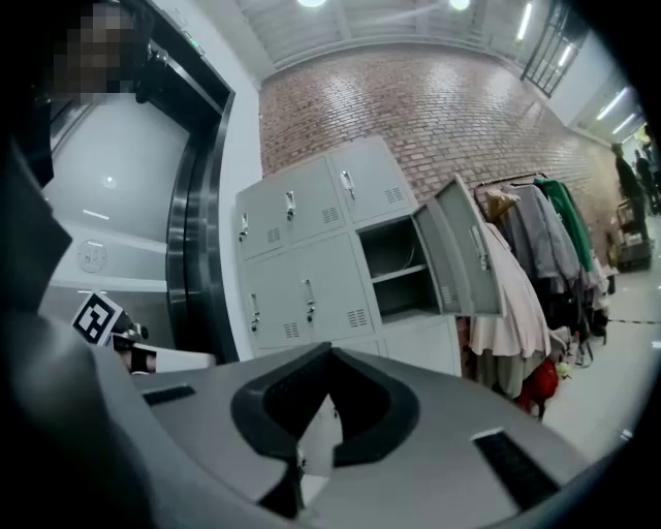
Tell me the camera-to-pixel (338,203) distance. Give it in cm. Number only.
66.0

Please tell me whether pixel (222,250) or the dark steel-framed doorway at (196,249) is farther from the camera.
pixel (222,250)

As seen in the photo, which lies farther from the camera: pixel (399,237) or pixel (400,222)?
pixel (399,237)

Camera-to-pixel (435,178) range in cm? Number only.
95.9

